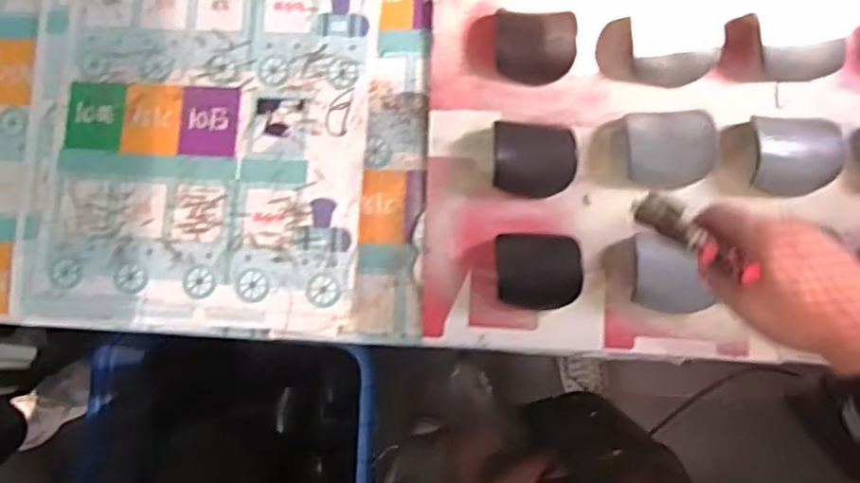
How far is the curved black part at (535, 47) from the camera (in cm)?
74.2
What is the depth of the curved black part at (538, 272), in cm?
70.5
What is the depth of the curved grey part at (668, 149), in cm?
70.8
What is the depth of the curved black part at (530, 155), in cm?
71.6
